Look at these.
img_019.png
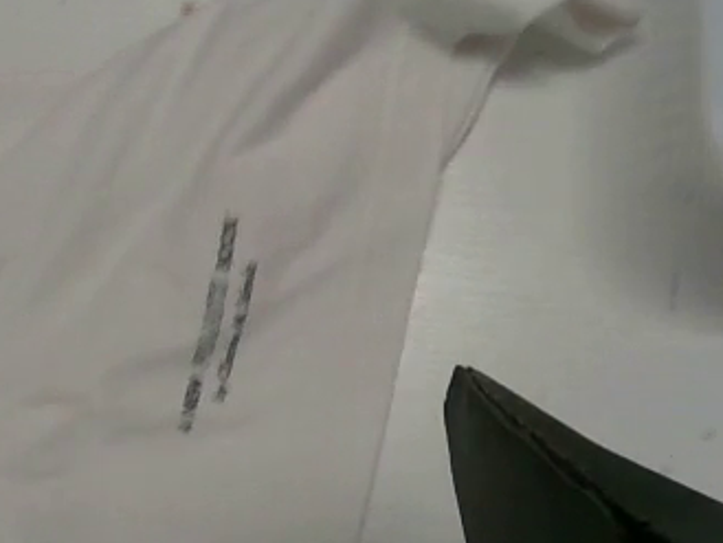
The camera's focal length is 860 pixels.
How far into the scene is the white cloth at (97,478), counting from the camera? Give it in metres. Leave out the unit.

0.333

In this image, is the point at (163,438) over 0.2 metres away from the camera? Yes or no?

Yes

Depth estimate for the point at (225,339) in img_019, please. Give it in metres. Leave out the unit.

0.343

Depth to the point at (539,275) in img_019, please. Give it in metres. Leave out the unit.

0.351

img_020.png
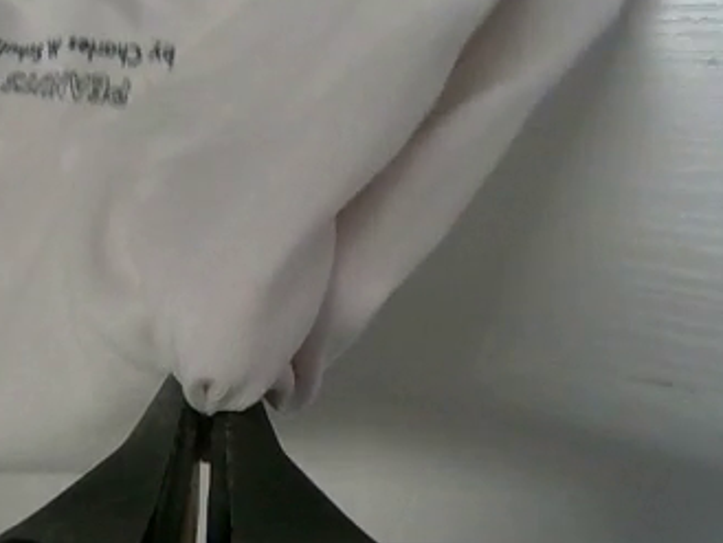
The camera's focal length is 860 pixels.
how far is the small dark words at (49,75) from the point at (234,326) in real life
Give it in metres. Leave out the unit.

0.124

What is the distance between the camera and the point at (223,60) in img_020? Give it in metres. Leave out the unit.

0.218

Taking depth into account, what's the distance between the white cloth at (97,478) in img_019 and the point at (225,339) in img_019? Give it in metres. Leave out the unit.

0.076

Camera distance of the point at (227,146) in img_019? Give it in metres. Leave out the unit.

0.355

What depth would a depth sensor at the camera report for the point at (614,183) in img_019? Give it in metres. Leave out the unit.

0.358

